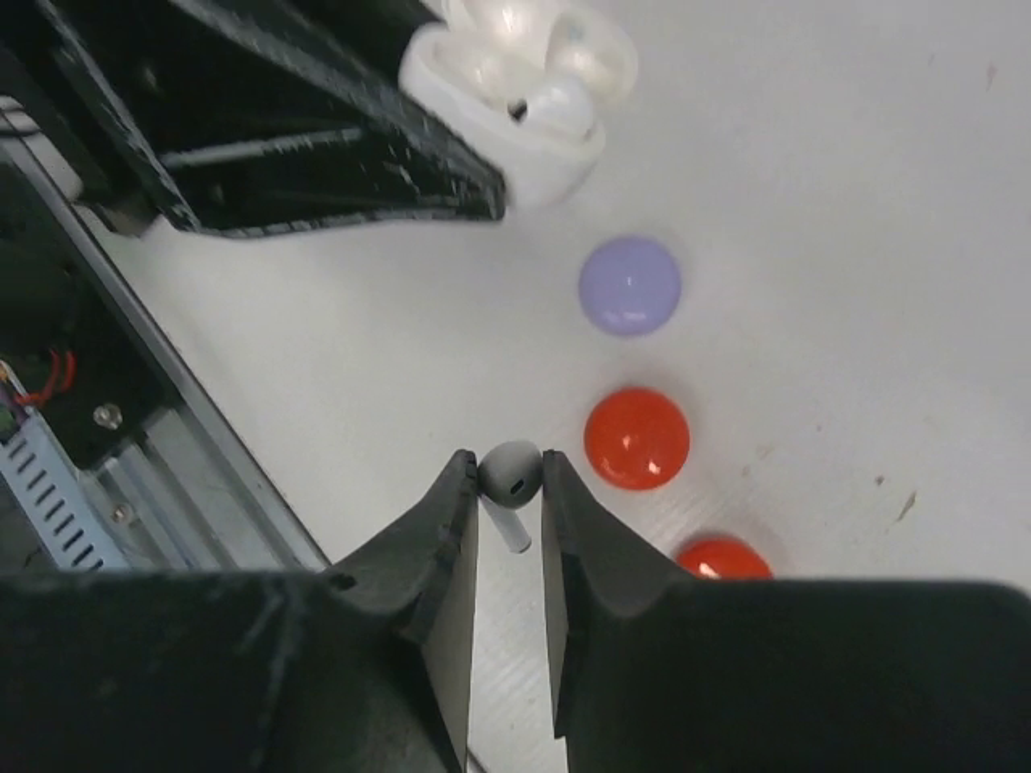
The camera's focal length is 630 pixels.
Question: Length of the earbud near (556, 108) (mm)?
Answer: 19 millimeters

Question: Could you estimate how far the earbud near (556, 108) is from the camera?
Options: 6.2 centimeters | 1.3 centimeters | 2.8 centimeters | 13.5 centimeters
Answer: 13.5 centimeters

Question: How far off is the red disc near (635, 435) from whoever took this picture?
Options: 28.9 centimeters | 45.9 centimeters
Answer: 28.9 centimeters

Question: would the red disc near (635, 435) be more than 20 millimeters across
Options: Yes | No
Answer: Yes

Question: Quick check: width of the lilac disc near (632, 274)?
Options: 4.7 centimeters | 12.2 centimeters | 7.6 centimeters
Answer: 4.7 centimeters

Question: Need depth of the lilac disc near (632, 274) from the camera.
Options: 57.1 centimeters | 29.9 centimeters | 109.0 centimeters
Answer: 29.9 centimeters

